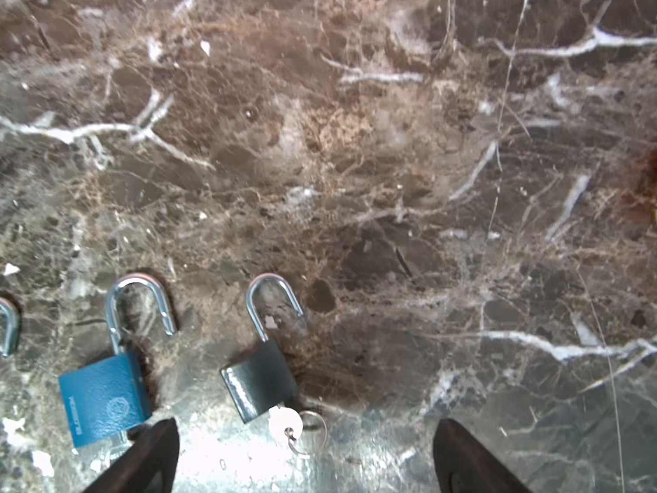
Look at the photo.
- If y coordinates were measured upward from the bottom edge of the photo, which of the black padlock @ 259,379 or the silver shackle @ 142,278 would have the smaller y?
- The black padlock
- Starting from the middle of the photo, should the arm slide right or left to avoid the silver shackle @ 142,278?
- Right
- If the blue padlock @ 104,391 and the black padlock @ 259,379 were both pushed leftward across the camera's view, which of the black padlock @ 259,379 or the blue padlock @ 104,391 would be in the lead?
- The blue padlock
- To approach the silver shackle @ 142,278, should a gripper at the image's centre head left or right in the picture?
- Left
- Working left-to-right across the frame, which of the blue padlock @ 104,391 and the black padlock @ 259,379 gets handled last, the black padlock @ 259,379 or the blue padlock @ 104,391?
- The black padlock
